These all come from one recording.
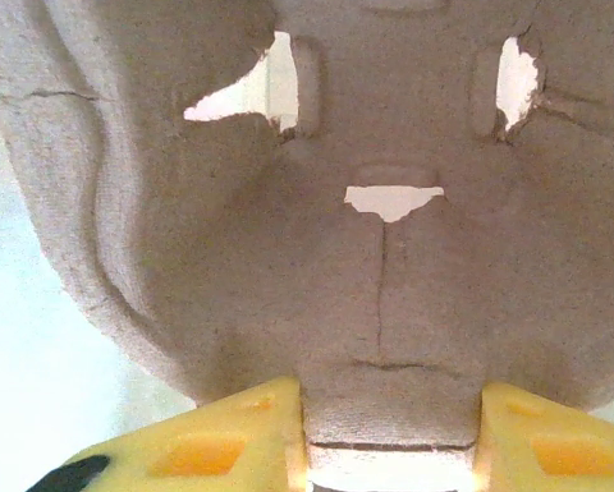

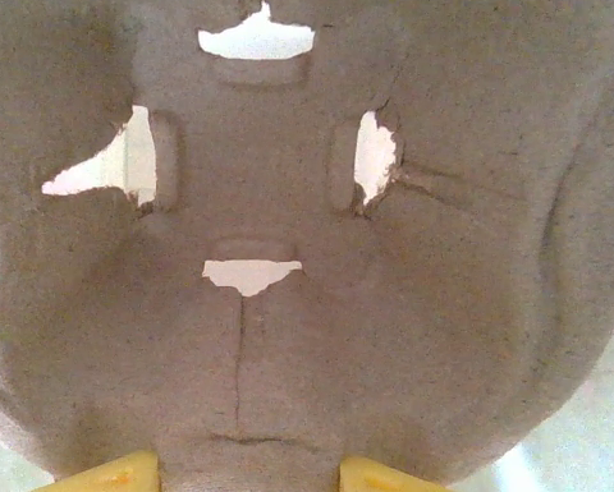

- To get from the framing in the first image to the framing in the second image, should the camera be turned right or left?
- right
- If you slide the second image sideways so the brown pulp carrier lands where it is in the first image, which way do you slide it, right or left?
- right
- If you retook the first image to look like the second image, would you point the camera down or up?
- up
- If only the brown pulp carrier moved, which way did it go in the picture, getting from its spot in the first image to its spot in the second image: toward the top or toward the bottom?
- toward the bottom
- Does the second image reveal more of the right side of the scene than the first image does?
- yes
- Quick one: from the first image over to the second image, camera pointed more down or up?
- up
